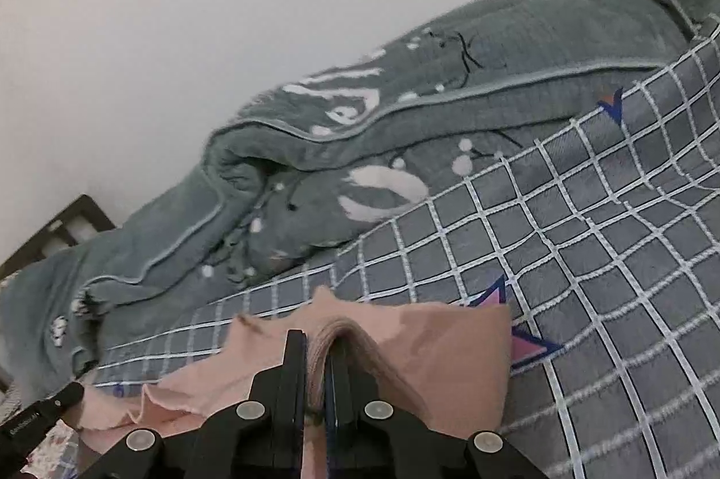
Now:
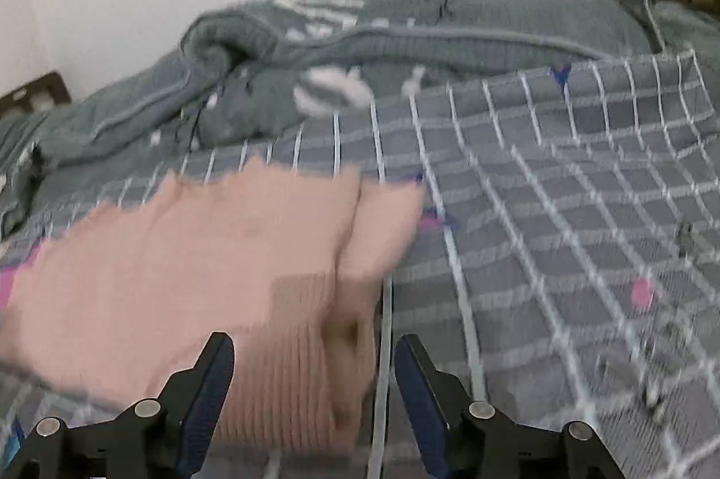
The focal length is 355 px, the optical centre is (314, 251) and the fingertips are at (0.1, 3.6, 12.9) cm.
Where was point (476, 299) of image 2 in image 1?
[586, 453]
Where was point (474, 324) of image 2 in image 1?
out of view
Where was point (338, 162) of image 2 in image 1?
[410, 277]
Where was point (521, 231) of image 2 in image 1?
[621, 343]
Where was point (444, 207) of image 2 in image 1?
[534, 317]
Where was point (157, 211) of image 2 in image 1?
[232, 358]
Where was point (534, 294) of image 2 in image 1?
[641, 432]
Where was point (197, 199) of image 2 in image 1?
[272, 341]
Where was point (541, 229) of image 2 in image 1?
[639, 334]
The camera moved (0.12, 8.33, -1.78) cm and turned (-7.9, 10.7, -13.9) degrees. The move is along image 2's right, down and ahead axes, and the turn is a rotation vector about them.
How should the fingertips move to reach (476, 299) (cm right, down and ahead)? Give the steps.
Match in image 1: (586, 453)
Lens distortion: too large to triangulate
Estimated depth ≈ 17.2 cm
Right of the camera ≈ 8.5 cm
Down from the camera ≈ 2.6 cm
Offset = (right, down, depth) - fingertips = (8.5, 2.6, 17.2) - (0.1, 3.6, 12.9) = (8.4, -1.0, 4.3) cm
Would the fingertips close on that exact spot? no
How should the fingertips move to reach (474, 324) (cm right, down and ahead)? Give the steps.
Match in image 1: out of view, so can't triangulate
Estimated depth ≈ 15.9 cm
Right of the camera ≈ 7.8 cm
Down from the camera ≈ 3.6 cm
Offset = (right, down, depth) - fingertips = (7.8, 3.6, 15.9) - (0.1, 3.6, 12.9) = (7.7, 0.0, 3.0) cm
Would the fingertips close on that exact spot? no
